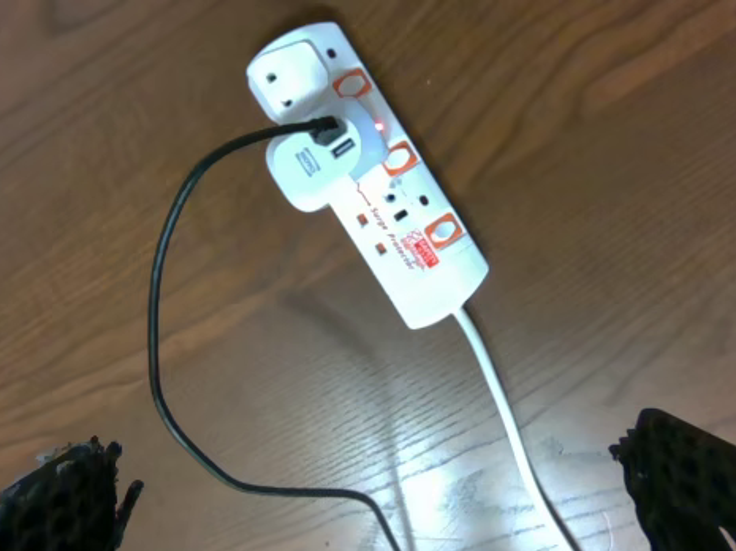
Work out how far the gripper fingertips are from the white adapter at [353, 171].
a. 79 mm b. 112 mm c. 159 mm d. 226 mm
d. 226 mm
